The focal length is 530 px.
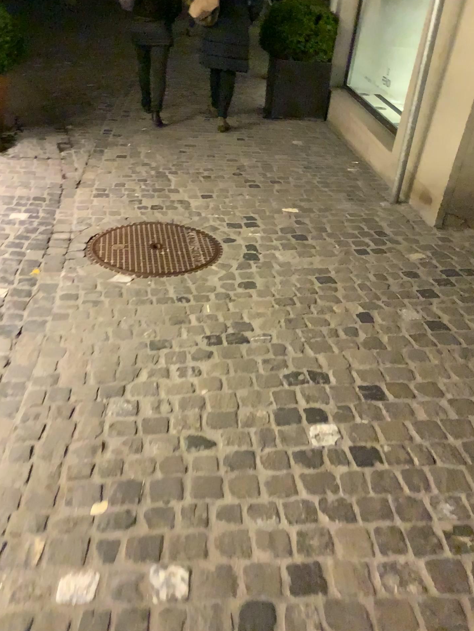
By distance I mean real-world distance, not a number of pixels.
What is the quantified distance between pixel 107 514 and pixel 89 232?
197 cm

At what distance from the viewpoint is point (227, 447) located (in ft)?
5.39

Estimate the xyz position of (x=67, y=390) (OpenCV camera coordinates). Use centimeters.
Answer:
(-60, 26, 186)

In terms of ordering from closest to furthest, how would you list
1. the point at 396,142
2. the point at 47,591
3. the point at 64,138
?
the point at 47,591, the point at 396,142, the point at 64,138

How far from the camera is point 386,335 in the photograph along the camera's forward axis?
7.26 feet

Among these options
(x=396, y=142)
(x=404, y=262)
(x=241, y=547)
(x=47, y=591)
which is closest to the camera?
(x=47, y=591)

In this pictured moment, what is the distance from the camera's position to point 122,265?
2.69 m

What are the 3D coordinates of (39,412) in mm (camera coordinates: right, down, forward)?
(-658, 324, 1760)

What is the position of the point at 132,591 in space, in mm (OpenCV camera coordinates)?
(-246, 650, 1246)

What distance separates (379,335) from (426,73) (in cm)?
202

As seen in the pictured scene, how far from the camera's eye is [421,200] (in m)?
3.40

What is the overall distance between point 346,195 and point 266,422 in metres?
2.51

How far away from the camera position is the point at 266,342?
2135mm

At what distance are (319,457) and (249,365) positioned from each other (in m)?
0.50

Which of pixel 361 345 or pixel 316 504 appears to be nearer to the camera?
pixel 316 504

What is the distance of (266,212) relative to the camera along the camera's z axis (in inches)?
136

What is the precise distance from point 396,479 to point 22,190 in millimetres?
3057

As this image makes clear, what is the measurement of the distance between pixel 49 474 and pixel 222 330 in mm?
917

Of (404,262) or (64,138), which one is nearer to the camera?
(404,262)

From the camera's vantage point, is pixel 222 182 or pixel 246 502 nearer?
pixel 246 502

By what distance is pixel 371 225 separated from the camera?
10.9 feet

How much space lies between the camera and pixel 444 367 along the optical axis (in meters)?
2.03

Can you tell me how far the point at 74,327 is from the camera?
2.19m
